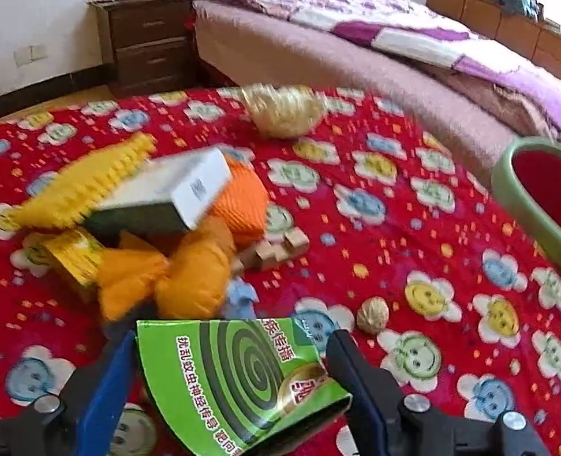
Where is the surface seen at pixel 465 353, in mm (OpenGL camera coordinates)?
(106, -68, -171)

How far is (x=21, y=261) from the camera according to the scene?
0.176 metres

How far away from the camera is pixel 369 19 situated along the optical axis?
123.3 cm

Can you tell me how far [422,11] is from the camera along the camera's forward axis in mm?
1947

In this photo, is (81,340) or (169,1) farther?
(169,1)

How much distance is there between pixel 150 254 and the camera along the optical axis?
15.7 cm

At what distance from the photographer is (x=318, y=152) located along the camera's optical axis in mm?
298

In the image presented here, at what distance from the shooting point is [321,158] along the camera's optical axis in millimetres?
290

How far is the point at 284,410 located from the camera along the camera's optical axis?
0.308 feet

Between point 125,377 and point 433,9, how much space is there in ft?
12.072

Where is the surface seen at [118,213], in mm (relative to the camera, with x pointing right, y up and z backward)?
(-82, 8, -167)

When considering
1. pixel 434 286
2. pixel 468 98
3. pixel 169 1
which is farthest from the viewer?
pixel 169 1

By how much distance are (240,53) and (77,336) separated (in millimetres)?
1324

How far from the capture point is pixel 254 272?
196 millimetres

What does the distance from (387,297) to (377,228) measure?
5.8cm

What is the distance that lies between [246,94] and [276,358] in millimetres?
239

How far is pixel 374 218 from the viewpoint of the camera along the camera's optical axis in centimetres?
24.2

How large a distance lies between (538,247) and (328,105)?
25.6 cm

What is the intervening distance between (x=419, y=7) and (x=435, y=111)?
1.975 metres

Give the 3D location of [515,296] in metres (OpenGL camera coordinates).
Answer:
(0.164, -0.044, -0.203)

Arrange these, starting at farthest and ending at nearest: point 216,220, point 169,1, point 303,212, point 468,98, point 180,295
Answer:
1. point 169,1
2. point 468,98
3. point 303,212
4. point 216,220
5. point 180,295

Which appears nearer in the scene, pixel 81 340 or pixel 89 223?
pixel 81 340

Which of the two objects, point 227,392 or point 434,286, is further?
point 434,286
